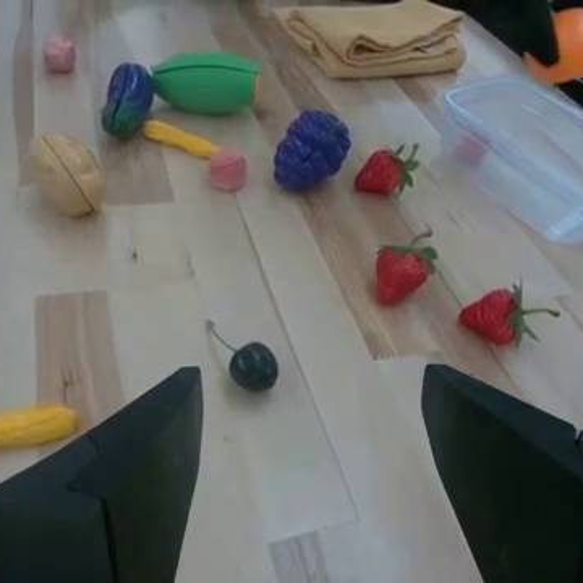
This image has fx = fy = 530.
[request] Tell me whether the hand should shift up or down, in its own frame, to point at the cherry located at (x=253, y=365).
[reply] down
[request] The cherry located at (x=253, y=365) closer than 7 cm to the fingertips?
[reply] nope
